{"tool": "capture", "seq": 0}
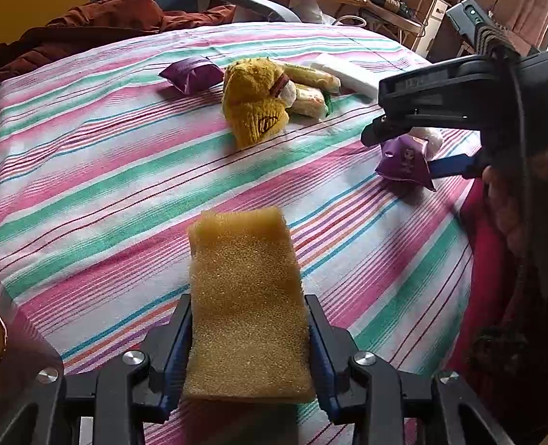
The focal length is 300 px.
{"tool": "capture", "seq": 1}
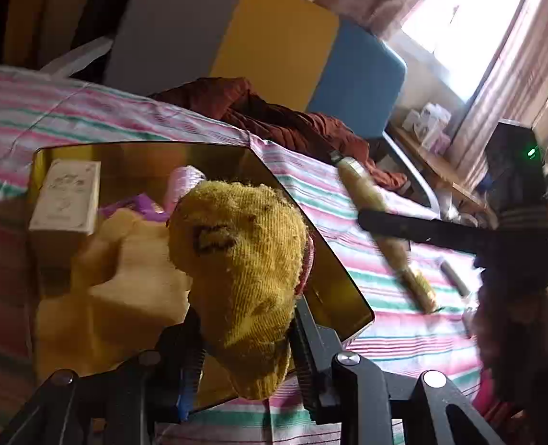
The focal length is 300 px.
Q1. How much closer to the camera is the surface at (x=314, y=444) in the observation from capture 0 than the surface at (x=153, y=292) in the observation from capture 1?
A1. 0.040 meters

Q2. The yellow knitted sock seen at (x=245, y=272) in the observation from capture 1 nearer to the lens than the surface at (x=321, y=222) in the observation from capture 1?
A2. Yes

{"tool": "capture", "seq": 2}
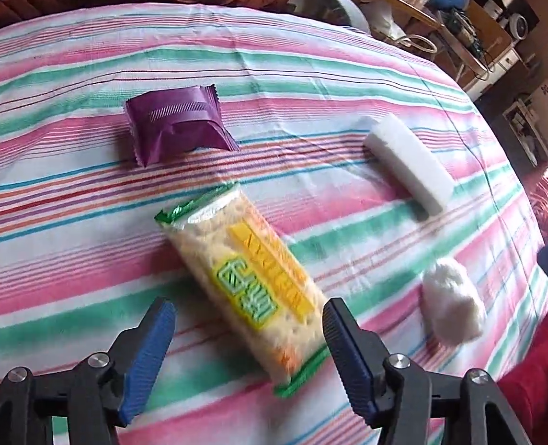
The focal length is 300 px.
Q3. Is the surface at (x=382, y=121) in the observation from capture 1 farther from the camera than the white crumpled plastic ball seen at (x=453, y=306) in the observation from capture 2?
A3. Yes

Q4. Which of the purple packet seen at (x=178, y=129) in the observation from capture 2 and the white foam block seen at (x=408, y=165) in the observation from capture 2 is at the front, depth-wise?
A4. The purple packet

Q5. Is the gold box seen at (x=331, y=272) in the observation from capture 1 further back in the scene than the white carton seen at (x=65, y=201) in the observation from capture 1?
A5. Yes

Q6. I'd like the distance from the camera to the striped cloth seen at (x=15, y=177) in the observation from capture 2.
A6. Around 0.121 meters

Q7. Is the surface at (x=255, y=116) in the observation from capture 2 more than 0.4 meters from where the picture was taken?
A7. No

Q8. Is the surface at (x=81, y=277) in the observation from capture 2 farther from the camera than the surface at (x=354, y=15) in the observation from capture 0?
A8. No

